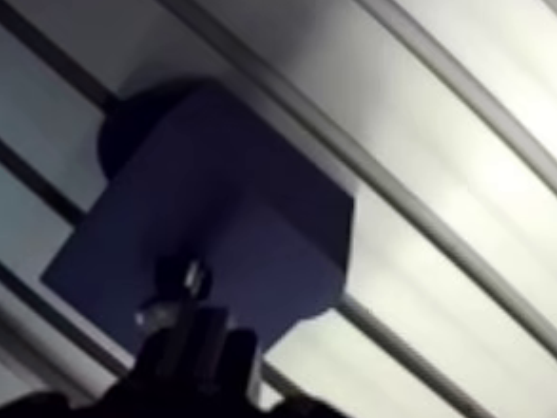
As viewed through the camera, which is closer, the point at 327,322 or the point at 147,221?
the point at 147,221

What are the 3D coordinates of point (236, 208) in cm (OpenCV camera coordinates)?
(-1.3, 0.0, 22.2)

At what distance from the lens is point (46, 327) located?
331 millimetres

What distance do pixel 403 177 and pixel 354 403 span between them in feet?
0.36

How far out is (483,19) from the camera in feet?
0.85

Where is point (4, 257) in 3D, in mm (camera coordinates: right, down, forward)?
(-126, 21, 319)

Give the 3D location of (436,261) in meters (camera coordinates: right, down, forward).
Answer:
(0.064, 0.021, 0.293)

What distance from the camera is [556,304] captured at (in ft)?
0.96

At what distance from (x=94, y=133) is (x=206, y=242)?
9.5cm

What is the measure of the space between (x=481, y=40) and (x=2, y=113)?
19.7cm

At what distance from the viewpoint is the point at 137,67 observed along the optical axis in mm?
281

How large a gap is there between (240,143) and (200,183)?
0.03 meters

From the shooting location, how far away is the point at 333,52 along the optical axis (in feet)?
0.89

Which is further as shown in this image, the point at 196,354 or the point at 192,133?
the point at 192,133

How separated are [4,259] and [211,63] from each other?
0.439ft

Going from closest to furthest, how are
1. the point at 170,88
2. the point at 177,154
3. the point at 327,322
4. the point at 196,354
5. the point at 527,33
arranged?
the point at 196,354, the point at 177,154, the point at 527,33, the point at 170,88, the point at 327,322

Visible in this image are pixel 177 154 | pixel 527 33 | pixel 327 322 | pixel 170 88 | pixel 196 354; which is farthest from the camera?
pixel 327 322

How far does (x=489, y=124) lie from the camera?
274 millimetres

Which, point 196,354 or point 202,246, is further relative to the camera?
point 202,246

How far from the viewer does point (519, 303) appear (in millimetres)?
302

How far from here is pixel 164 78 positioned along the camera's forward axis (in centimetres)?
28.2

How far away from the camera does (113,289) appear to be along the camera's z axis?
0.24m

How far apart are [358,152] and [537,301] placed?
3.88 inches
